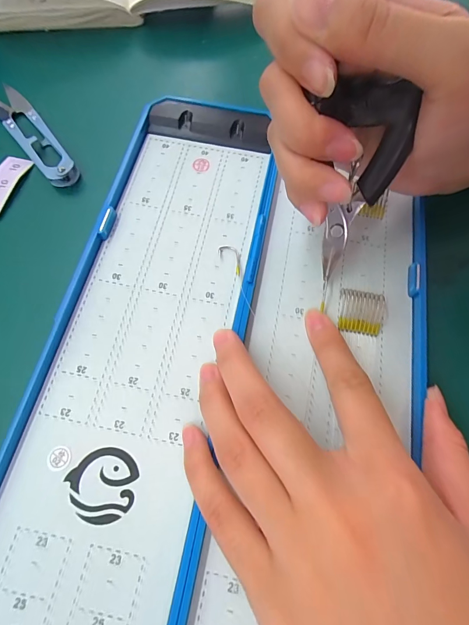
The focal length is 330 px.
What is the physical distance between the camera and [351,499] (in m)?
0.10

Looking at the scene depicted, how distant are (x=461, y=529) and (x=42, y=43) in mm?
401

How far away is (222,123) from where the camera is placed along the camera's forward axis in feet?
0.70

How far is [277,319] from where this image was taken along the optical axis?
0.17m

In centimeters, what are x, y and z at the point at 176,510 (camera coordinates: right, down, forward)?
(-2.4, 8.2, 14.0)

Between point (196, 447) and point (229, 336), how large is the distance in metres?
0.05

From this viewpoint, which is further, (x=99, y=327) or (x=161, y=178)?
(x=161, y=178)

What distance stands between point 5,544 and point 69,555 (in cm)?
2.6

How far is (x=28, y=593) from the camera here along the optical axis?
5.17 inches

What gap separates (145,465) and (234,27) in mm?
316

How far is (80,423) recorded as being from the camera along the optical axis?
15.3cm

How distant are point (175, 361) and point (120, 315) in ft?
0.12

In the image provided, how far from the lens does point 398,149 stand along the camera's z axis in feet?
0.44

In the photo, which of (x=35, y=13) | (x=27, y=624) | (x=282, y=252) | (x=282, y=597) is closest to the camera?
(x=282, y=597)

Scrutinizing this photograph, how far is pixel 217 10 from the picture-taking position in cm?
24.8

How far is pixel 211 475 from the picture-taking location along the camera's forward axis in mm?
129

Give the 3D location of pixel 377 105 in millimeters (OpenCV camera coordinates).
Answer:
(56, -82, 129)

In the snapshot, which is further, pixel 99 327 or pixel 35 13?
pixel 35 13

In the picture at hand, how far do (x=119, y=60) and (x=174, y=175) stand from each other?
0.508ft

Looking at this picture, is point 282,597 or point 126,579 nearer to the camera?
point 282,597

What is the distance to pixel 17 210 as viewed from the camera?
201mm

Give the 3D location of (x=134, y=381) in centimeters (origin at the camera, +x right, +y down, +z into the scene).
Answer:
(-4.8, 3.3, 16.0)

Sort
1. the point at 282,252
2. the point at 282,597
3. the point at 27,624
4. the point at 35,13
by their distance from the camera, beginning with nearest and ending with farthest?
the point at 282,597
the point at 27,624
the point at 282,252
the point at 35,13
